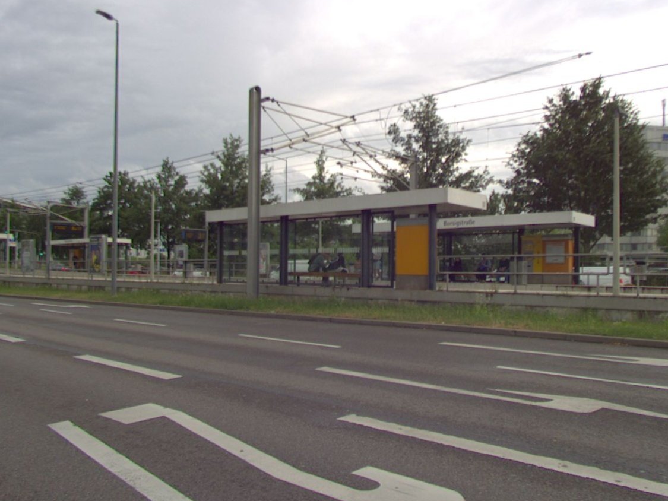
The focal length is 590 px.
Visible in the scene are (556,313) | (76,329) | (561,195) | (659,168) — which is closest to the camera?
(556,313)

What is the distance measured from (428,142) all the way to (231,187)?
20.7 m

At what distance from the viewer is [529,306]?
548 inches

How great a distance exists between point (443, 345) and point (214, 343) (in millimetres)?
4244

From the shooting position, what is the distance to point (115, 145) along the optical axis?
24.6 metres

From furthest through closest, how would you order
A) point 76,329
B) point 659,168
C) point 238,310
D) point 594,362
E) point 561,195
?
point 561,195, point 659,168, point 238,310, point 76,329, point 594,362

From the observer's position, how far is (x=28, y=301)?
2757cm

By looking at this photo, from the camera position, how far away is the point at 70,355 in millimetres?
9979

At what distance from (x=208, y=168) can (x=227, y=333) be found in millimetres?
50325

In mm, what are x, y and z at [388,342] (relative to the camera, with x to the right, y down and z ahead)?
(981, 1629, 10697)

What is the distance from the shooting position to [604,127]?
33568 millimetres

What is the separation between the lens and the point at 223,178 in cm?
5727

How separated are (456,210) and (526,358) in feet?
29.6

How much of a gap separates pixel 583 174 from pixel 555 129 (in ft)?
11.5

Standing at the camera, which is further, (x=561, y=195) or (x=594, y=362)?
(x=561, y=195)

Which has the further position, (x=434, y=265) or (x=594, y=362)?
(x=434, y=265)

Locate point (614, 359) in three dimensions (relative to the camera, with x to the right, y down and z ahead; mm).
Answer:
(4115, 1554, 8538)

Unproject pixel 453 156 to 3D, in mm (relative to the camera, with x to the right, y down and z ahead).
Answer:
(8848, -6715, 43309)

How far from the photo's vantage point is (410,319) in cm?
1372

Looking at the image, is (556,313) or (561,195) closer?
(556,313)

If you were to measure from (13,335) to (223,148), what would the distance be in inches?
1879

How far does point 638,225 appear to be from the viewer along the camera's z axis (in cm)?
3532

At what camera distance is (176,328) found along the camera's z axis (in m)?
14.3
